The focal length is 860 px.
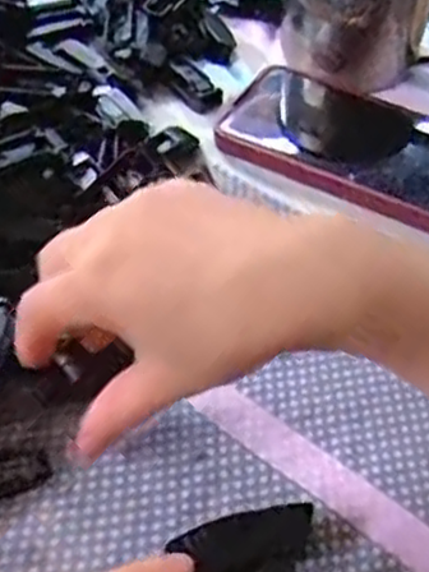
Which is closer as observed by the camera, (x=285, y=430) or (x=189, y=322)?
(x=189, y=322)

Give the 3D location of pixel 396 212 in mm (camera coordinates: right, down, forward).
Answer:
(93, -37, 432)

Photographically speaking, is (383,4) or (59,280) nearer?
(59,280)

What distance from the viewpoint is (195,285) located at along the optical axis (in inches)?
11.37

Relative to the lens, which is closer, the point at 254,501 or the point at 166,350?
the point at 166,350

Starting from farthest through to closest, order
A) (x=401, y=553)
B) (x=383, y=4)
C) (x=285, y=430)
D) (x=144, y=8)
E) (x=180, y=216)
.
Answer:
(x=144, y=8), (x=383, y=4), (x=285, y=430), (x=401, y=553), (x=180, y=216)

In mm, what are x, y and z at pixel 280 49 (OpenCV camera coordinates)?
(42, -151, 537)

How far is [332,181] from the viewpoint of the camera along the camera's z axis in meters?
0.442

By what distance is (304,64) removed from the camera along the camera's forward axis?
524 mm

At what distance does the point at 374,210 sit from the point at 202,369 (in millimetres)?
179

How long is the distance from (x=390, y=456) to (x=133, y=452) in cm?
10.2

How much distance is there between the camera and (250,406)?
0.363 m

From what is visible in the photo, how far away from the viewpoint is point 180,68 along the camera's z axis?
1.634 feet

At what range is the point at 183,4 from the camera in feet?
1.721

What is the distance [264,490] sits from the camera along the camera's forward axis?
13.31 inches

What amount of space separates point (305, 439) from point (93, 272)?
116 mm

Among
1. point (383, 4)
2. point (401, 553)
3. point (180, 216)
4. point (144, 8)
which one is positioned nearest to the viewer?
point (180, 216)

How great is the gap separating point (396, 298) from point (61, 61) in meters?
0.284

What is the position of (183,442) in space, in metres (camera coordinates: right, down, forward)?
(-0.012, 0.062, 0.351)

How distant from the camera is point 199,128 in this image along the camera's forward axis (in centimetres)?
47.8

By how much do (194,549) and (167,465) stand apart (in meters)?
0.040

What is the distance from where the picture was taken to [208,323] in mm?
291
